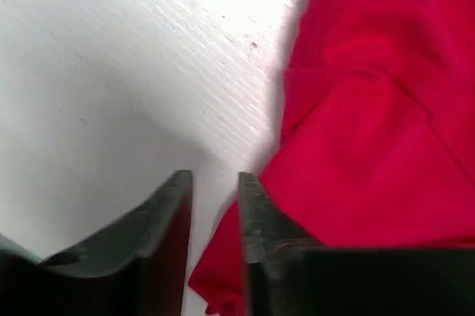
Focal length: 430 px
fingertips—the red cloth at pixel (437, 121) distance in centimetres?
10.1 cm.

